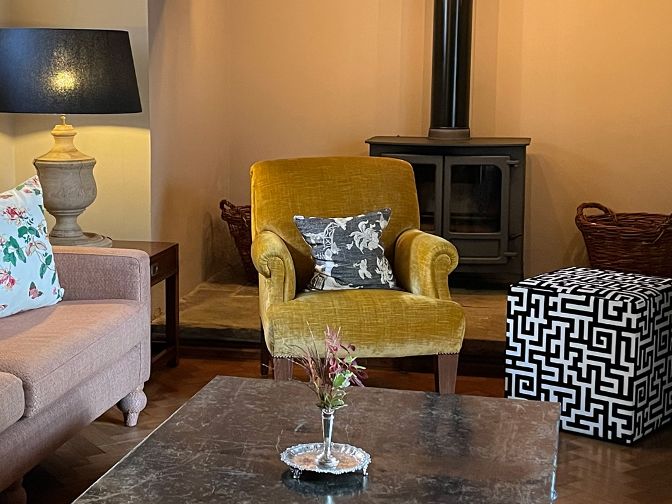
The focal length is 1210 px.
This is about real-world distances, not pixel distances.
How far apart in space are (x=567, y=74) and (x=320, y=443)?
3.36 meters

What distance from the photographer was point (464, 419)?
8.56 feet

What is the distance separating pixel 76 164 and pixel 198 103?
1.21 meters

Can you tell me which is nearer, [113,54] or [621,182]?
[113,54]

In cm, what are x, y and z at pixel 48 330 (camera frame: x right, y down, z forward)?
(-75, 20, 312)

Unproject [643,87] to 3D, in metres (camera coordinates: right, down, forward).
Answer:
(1.31, -0.71, 5.32)

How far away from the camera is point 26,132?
4433 mm

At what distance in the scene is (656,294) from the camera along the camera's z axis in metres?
3.52

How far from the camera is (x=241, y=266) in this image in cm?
567

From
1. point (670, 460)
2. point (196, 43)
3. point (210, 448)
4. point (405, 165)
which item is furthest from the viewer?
point (196, 43)

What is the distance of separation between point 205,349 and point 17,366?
5.90 ft

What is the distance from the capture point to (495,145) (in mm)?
5013

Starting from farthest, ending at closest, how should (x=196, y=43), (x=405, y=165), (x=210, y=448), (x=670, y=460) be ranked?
(x=196, y=43) → (x=405, y=165) → (x=670, y=460) → (x=210, y=448)

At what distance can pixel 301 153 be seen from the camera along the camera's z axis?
563 centimetres

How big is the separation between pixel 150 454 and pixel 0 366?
63 cm

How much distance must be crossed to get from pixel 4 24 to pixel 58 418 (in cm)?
189

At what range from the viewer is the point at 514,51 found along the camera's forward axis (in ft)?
17.7

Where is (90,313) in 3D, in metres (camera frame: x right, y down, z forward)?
(-0.69, 0.17, 3.35)

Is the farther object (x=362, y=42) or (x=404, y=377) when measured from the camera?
(x=362, y=42)

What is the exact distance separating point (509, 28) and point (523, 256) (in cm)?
101

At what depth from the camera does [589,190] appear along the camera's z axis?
546 centimetres

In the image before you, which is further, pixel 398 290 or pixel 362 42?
pixel 362 42

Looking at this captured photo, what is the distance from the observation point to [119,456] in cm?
333
